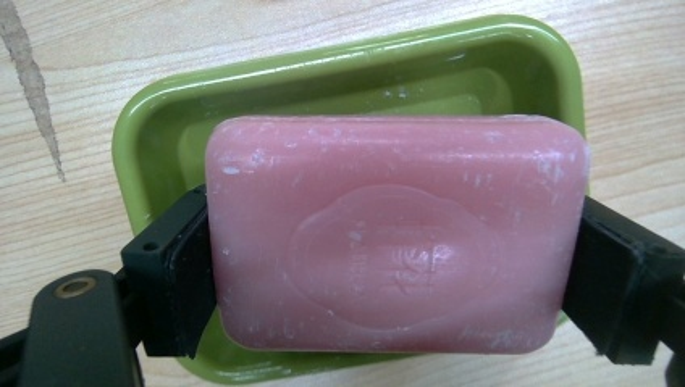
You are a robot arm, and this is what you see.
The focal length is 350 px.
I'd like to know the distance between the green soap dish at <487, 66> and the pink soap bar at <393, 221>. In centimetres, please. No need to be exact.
Around 7 centimetres.
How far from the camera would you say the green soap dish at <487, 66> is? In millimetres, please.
Around 105 millimetres.
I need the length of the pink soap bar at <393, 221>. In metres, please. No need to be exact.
Around 0.07 metres.
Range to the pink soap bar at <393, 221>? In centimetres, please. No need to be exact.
Around 7 centimetres.
